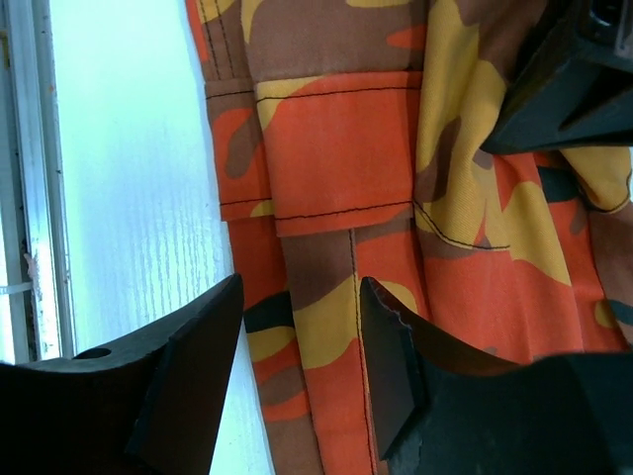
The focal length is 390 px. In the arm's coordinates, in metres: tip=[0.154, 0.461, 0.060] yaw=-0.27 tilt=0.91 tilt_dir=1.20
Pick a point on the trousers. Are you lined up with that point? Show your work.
Trousers: pixel (336, 159)
Where the gripper would land if lowered vertically: (296, 281)
Gap right in the picture ≈ 0.016 m
Gap up in the picture ≈ 0.052 m
Picture right, in the arm's axes = (cos(yaw), sin(yaw)) = (cos(-0.27), sin(-0.27)) = (0.964, -0.267)
Picture up, in the arm's axes = (-sin(yaw), cos(yaw)) = (0.267, 0.964)
Move = gap right * picture right + gap up * picture up = 0.016 * (0.964, -0.267) + 0.052 * (0.267, 0.964) = (0.029, 0.046) m
Goal = tip + move = (0.154, 0.461) + (0.029, 0.046) = (0.183, 0.507) m
Length of the move = sqrt(0.029^2 + 0.046^2) = 0.054 m
Lined up (within 0.02 m)? 0.054 >= 0.02, so no
